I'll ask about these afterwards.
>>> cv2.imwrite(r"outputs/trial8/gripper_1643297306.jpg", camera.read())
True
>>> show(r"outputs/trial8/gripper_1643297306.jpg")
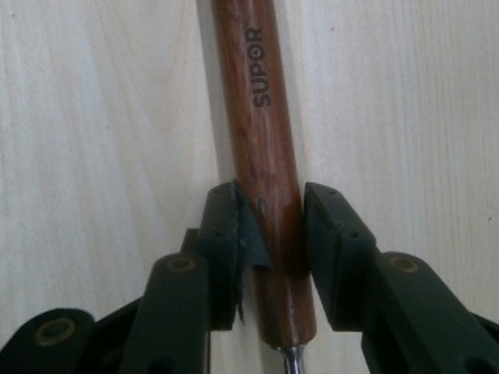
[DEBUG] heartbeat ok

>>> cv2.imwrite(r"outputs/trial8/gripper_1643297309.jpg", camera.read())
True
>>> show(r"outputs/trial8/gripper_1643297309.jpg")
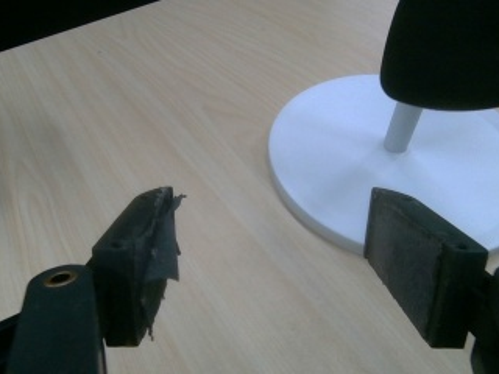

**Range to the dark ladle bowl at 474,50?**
approximately 154 mm

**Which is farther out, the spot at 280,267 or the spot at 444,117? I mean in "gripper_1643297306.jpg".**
the spot at 444,117

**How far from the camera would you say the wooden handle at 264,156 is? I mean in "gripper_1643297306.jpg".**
approximately 88 mm

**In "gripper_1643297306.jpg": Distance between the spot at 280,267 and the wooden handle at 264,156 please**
approximately 28 mm

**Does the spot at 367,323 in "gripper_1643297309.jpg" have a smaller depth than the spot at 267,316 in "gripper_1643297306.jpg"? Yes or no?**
no

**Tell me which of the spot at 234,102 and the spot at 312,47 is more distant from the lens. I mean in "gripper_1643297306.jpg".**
the spot at 312,47

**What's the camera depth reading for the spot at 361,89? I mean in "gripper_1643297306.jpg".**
approximately 115 mm

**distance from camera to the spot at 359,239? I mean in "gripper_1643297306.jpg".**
approximately 69 mm

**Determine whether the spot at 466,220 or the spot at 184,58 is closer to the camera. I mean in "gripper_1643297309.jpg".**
the spot at 466,220

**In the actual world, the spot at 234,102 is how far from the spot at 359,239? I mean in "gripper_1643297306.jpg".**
approximately 45 mm

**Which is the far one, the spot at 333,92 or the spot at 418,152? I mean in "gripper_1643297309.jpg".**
the spot at 333,92

